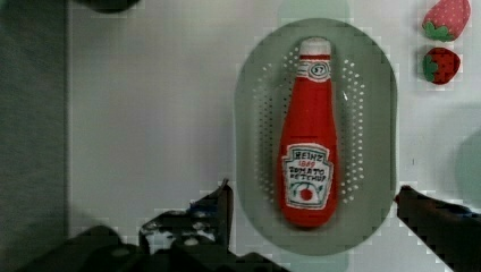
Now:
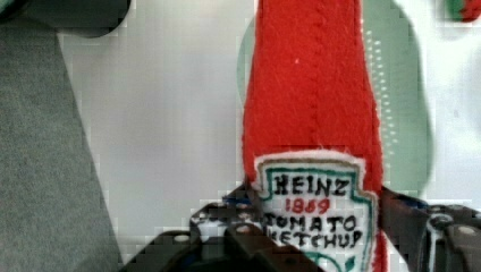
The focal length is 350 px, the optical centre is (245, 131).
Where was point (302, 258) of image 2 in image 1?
on the gripper
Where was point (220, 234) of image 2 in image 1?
moved
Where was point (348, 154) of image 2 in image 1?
[322, 143]
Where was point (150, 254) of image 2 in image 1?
on the gripper
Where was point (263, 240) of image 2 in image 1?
on the gripper
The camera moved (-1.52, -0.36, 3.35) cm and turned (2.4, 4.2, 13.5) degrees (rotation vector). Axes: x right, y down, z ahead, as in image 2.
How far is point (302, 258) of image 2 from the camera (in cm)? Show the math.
Match in image 1: it moves with the camera, so can't triangulate
Depth ~ 8.7 cm
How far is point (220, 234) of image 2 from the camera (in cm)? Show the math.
Match in image 1: it moved, so can't triangulate
Depth ~ 11.5 cm
